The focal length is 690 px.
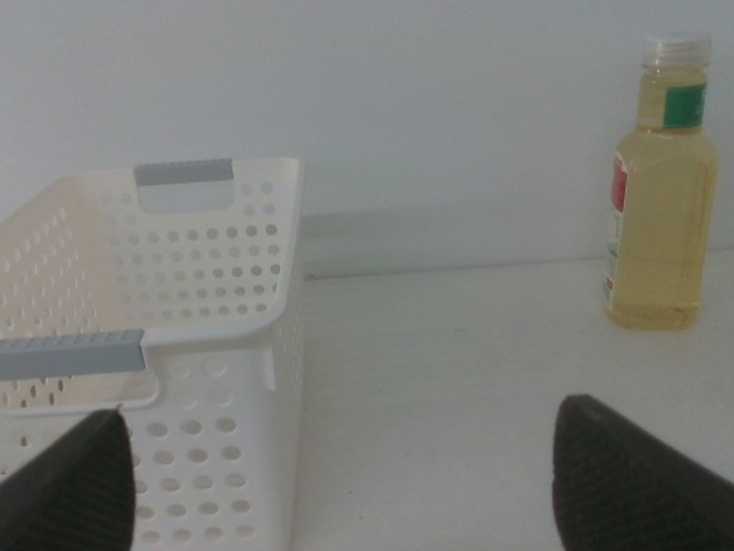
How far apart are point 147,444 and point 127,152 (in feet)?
1.148

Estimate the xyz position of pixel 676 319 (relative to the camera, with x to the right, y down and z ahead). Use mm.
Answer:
(226, 32, 526)

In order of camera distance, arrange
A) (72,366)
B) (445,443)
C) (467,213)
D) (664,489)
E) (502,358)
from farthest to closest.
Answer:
(467,213), (502,358), (445,443), (72,366), (664,489)

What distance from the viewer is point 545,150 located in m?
0.608

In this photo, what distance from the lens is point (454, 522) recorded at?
36.5 centimetres

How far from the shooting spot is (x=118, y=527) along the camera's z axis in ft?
0.350

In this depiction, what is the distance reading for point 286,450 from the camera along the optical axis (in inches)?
13.86

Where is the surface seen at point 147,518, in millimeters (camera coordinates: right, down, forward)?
(-102, 113, 318)

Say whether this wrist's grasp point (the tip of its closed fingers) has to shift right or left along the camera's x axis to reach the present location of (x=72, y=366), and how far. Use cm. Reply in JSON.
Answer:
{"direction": "left", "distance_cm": 11.1}

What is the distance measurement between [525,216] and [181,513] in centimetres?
42.2

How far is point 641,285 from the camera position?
51.6cm

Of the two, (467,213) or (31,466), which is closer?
(31,466)

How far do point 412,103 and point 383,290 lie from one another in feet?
0.540

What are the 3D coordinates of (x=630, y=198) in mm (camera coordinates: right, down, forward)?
(178, -52, 485)

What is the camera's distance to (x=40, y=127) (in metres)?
0.562

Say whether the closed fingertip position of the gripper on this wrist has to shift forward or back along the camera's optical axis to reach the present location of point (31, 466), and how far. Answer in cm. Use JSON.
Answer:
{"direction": "back", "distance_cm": 2.7}

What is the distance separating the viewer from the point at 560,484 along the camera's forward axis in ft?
0.393

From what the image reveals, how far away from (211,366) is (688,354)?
37.2 cm

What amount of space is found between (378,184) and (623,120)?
211mm

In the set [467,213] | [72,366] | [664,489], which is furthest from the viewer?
[467,213]

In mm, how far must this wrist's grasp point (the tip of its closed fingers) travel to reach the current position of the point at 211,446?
195

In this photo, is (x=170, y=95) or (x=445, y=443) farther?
(x=170, y=95)

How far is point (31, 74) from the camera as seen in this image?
1.781ft

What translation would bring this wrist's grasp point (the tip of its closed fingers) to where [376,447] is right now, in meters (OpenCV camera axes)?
(0.010, 0.074, 0.305)

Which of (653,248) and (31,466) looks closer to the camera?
(31,466)

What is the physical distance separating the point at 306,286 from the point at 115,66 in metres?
0.248

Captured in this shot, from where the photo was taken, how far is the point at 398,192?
61.2 centimetres
